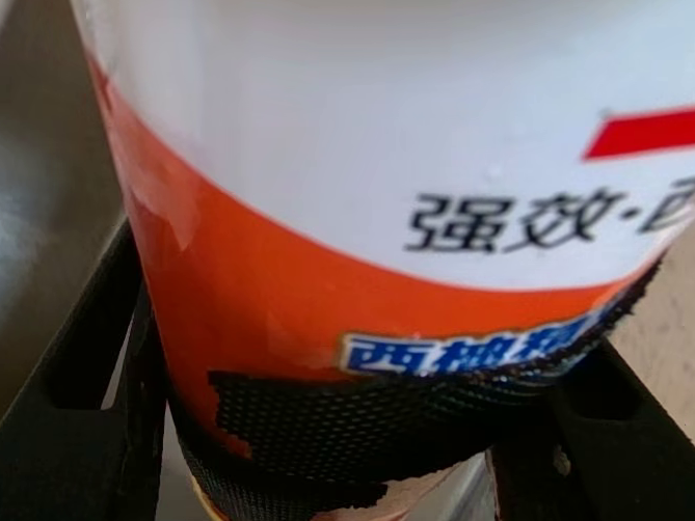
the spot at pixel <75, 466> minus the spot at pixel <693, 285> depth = -22.6cm.
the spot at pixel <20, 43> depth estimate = 44.2cm.
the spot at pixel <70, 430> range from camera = 7.9cm.
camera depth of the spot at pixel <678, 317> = 30.4cm.
